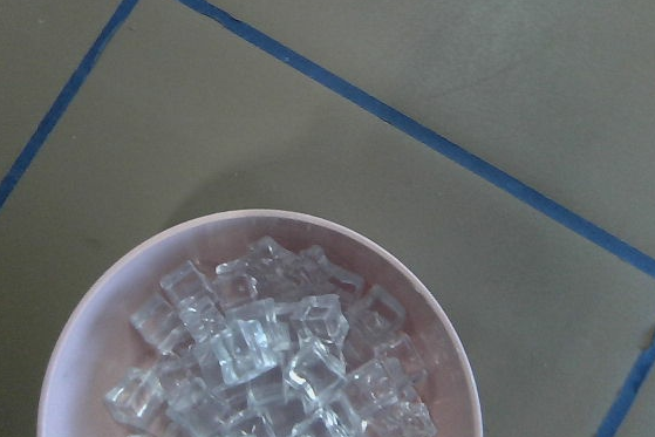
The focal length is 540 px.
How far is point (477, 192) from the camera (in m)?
0.350
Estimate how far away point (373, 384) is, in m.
0.286
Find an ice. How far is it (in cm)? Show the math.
Position in the image: (132, 401)
Opposite edges: (117, 421), (156, 378)
Span in the image = √((156 - 117)² + (421 - 378)²) = 58 px
Real span ≈ 3.1 cm
Distance from the camera = focal length × real span / span in the image = 540 × 3.1 / 58 = 28.9 cm
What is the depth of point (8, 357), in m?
0.353
